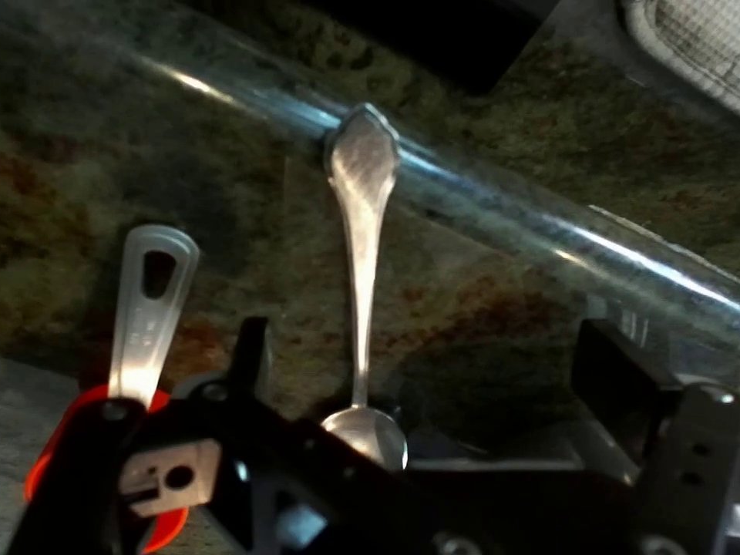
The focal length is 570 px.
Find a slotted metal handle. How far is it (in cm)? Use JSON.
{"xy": [145, 332], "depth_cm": 16.3}
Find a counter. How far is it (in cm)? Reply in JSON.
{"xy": [15, 209], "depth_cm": 15.6}
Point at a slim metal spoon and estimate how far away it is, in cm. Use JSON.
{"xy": [362, 278], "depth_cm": 16.5}
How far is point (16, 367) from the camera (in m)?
0.204
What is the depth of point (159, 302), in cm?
16.1
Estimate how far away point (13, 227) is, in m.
0.160
